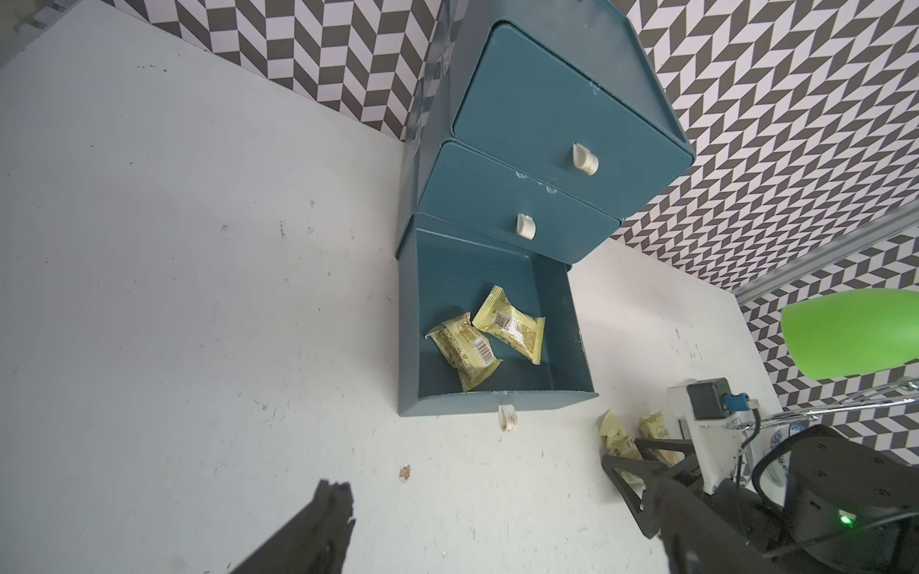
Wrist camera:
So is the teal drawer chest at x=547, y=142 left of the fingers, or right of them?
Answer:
right
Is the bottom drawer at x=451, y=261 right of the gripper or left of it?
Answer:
left
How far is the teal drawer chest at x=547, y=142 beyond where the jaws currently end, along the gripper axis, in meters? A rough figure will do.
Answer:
0.20
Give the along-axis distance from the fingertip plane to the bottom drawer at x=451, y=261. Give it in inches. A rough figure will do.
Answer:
12
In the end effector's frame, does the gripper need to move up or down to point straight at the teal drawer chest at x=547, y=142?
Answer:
up
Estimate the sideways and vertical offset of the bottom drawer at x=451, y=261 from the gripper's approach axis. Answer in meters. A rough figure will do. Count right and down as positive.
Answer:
(-0.04, 0.05)
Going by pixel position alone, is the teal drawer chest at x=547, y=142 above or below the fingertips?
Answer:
above
